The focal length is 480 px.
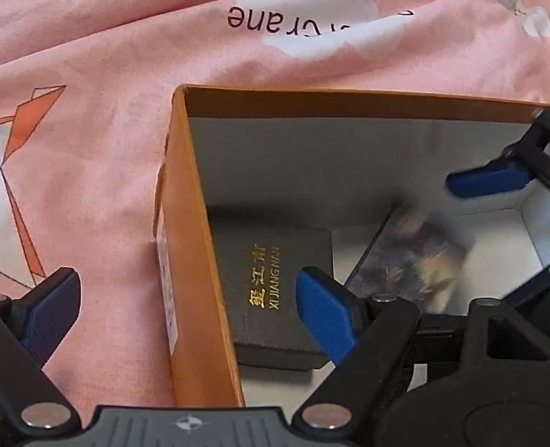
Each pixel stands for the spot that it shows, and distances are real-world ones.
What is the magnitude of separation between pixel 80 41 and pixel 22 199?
120 millimetres

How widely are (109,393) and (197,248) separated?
10.6cm

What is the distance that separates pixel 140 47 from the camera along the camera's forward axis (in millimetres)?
301

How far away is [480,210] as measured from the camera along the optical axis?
0.341 m

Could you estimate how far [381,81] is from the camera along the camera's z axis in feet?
1.214

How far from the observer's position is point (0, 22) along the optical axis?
0.253 m

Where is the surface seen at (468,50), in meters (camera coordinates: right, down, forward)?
(0.187, -0.152, 0.401)

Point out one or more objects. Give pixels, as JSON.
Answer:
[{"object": "orange box", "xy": [187, 222]}]

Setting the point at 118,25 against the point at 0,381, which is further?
the point at 118,25

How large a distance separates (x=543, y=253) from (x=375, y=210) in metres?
0.161

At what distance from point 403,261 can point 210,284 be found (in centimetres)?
16.7

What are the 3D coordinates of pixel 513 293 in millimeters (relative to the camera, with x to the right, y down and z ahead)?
(95, 29, 170)

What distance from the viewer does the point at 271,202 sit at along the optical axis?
0.849 feet

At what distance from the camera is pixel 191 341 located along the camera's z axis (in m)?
0.160

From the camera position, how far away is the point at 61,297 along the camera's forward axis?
117mm

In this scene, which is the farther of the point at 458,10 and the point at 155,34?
the point at 458,10

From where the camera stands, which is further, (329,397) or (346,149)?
(346,149)

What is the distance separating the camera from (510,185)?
0.230 meters
